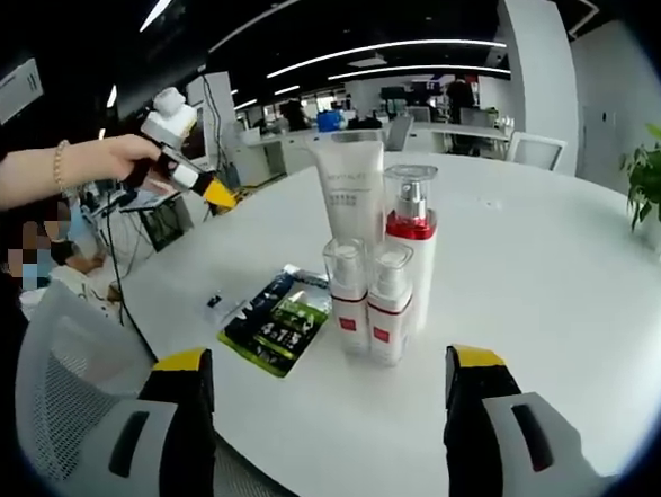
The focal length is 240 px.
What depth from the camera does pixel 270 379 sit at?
0.688 feet

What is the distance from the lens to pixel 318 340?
0.807ft

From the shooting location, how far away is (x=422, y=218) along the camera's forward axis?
0.167 m

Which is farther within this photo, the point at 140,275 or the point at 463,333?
the point at 140,275

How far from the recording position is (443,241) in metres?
0.368

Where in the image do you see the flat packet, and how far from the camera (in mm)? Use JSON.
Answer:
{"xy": [278, 321], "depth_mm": 275}

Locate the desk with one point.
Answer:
(557,302)

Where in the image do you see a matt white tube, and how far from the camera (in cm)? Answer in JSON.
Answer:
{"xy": [349, 195], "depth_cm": 19.1}

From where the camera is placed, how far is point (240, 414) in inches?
6.91

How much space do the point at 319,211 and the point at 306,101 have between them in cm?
539.1

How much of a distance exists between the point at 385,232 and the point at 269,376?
18.0 cm

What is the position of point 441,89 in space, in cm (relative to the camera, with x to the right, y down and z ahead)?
(226.8, -321.5, 365.5)

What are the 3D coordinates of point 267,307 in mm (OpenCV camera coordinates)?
(-83, 77, 301)

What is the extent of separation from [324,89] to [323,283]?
5.762 m

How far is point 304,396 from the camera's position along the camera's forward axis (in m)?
0.190

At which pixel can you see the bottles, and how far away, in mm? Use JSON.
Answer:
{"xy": [391, 296], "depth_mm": 158}

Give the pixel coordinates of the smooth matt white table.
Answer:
(535, 268)

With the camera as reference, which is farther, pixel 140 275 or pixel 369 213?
pixel 140 275

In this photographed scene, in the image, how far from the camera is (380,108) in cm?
475.8

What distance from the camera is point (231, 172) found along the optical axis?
12.035 ft

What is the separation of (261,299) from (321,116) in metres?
2.848

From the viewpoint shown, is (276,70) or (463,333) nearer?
(463,333)
